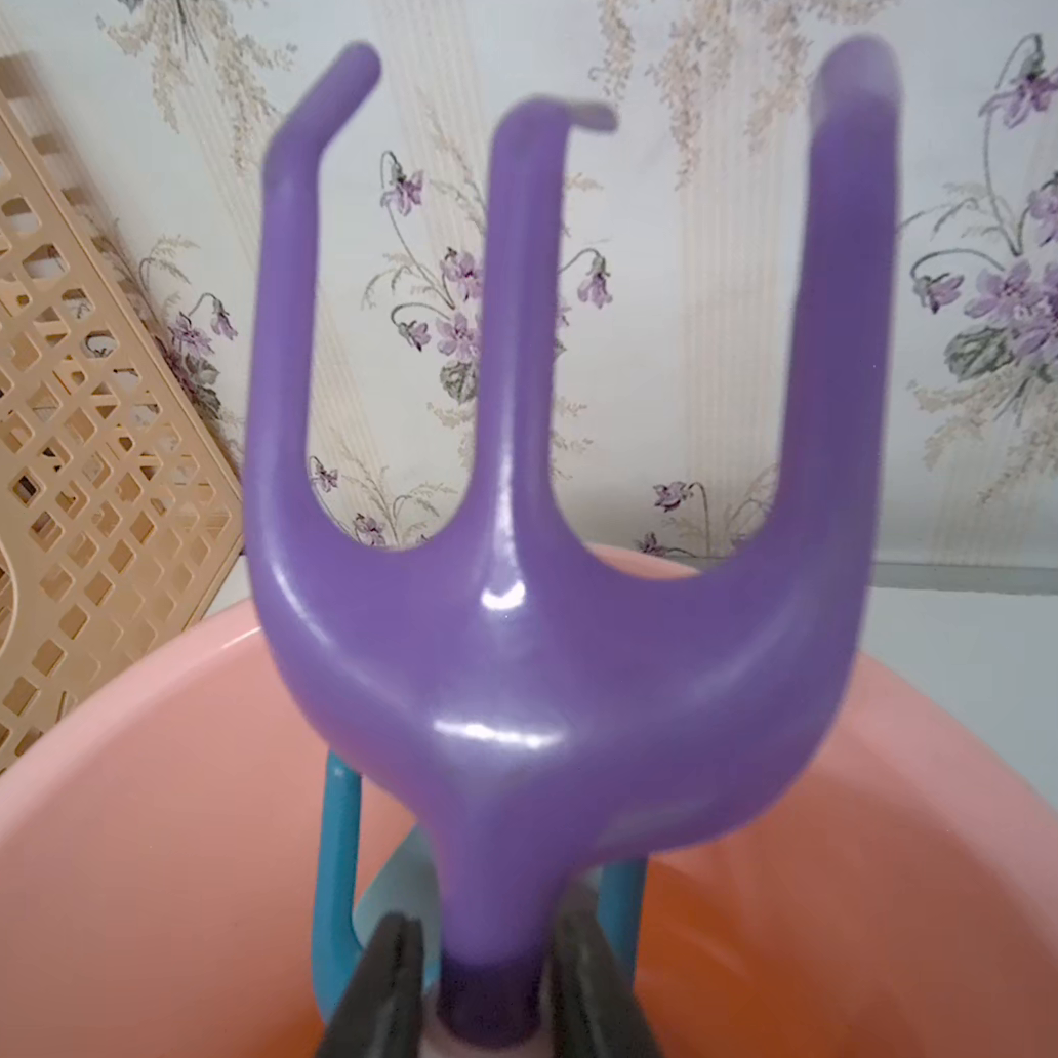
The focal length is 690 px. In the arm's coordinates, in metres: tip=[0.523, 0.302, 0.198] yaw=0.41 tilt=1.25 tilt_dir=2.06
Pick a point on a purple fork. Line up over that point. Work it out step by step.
Purple fork: at (552, 777)
Where the gripper would land: (478, 947)
Offset right in the picture ≈ 0.015 m
Offset up in the picture ≈ 0.008 m
Picture right, in the arm's axes = (cos(yaw), sin(yaw)) = (cos(0.41), sin(0.41)) = (0.917, 0.399)
Picture up, in the arm's axes = (-sin(yaw), cos(yaw)) = (-0.399, 0.917)
Move = offset right × picture right + offset up × picture up = 0.015 × (0.917, 0.399) + 0.008 × (-0.399, 0.917) = (0.011, 0.013) m
New position = tip + move = (0.523, 0.302) + (0.011, 0.013) = (0.534, 0.315) m
Distance to move = √(0.011² + 0.013²) = 0.017 m
Lined up before moving (within 0.02 m)? 0.017 < 0.02, so yes
